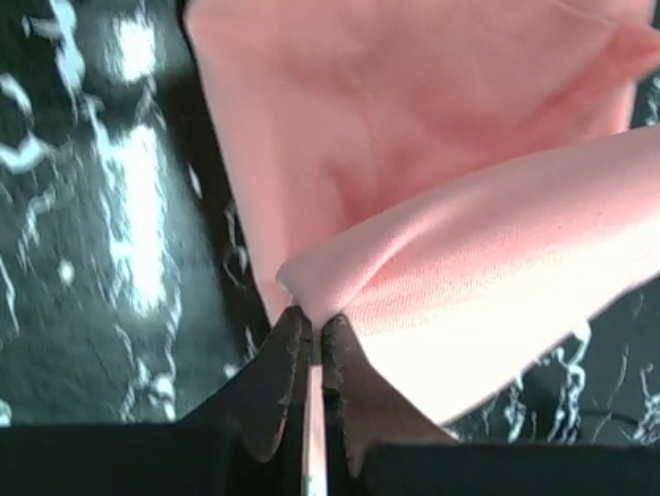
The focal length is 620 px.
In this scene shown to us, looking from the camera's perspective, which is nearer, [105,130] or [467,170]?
[105,130]

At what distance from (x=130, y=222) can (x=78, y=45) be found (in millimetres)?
67

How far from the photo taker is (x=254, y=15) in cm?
22.2

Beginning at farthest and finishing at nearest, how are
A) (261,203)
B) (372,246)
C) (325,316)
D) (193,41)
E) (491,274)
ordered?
(261,203), (193,41), (491,274), (372,246), (325,316)

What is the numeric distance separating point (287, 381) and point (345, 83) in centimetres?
17.7

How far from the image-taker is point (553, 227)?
18.2 cm

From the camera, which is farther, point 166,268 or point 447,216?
point 166,268

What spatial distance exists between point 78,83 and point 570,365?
1.128 ft

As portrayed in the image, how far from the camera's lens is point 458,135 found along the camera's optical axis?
27.6 centimetres

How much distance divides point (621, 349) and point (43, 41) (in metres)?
0.40

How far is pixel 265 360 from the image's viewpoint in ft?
0.34

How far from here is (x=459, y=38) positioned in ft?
0.85

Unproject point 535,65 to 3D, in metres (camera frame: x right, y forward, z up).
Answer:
(0.094, 0.280, 0.083)

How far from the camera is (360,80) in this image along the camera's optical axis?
251 mm

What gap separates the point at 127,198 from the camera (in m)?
0.23

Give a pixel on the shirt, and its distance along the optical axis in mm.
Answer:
(451, 94), 269 mm

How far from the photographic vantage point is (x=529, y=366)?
389mm

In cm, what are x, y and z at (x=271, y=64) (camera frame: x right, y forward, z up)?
(-2.2, 23.2, 6.9)
